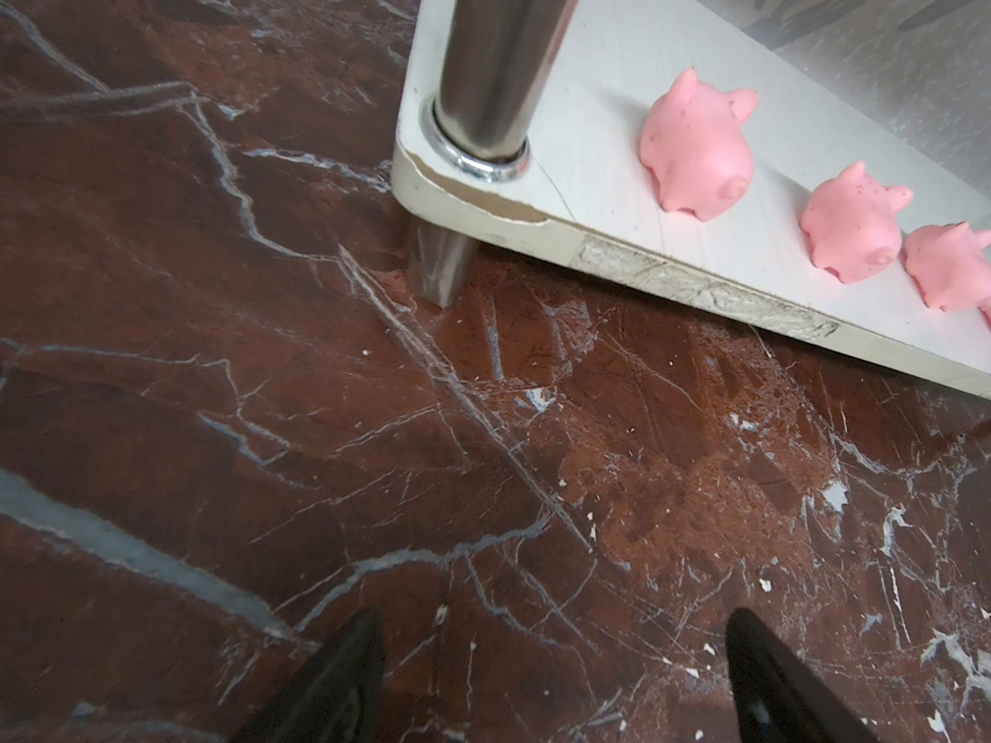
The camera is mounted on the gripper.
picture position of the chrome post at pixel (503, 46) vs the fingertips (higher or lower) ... higher
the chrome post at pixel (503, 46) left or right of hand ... left
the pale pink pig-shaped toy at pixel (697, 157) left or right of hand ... right
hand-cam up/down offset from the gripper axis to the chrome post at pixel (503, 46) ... up by 10.7 centimeters
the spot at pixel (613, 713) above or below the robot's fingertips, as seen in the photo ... below
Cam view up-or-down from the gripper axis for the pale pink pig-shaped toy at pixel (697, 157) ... up
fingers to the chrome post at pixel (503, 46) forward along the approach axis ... 5.5 centimeters
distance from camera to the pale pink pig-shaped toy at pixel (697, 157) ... 13.4 centimeters
